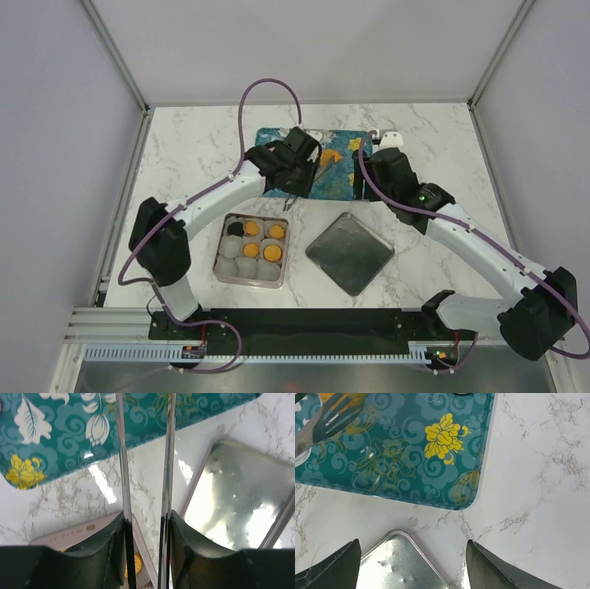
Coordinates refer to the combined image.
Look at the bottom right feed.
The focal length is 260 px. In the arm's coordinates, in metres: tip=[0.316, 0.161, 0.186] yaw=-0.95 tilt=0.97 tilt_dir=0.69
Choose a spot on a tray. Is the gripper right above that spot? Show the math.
Tray: pixel (403, 452)
Going straight down, the gripper lands at: (428, 542)
Offset right in the picture ≈ -0.029 m
Offset up in the picture ≈ 0.114 m
Picture right, in the arm's axes = (cos(yaw), sin(yaw)) = (cos(-0.95), sin(-0.95)) = (0.582, -0.813)
Picture up, in the arm's axes = (-sin(yaw), cos(yaw)) = (0.813, 0.582)
Move = offset right * picture right + offset up * picture up = -0.029 * (0.582, -0.813) + 0.114 * (0.813, 0.582) = (0.076, 0.090) m
Goal = tip + move = (0.316, 0.161) + (0.076, 0.090) = (0.392, 0.251) m
Distance to move = sqrt(0.076^2 + 0.090^2) = 0.118 m
Lined up (within 0.02 m)? 0.118 >= 0.02, so no
